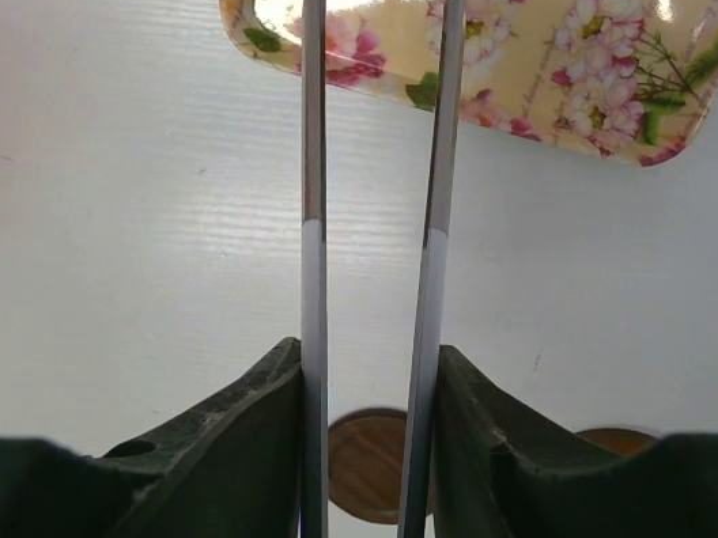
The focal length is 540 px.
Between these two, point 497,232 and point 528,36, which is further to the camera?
point 497,232

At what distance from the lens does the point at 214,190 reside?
280 millimetres

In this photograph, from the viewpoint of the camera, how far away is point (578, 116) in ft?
0.790

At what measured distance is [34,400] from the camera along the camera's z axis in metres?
0.353

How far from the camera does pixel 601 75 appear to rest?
23.3cm

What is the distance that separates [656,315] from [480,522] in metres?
0.244

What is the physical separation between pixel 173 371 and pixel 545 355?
221 millimetres

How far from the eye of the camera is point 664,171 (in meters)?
0.246

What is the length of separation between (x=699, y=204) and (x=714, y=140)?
0.030m

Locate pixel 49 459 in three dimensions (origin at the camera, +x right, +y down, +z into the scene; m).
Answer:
(-0.020, 0.013, 0.035)

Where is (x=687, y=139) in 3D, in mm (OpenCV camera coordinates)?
(141, -56, 224)

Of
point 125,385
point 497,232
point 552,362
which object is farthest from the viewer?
point 125,385

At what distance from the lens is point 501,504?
0.061 meters

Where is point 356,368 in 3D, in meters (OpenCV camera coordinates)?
(-0.001, 0.058, 0.309)

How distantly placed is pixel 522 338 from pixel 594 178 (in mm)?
92

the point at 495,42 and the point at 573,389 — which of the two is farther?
the point at 573,389

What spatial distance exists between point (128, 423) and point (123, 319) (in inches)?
3.07

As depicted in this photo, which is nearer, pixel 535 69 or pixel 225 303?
pixel 535 69

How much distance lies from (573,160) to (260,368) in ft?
0.639

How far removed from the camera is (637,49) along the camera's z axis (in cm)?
22.7

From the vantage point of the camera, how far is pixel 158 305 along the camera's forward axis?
0.311 metres

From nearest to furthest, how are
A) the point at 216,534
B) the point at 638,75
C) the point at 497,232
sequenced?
the point at 216,534, the point at 638,75, the point at 497,232

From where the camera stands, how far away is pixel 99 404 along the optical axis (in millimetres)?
346
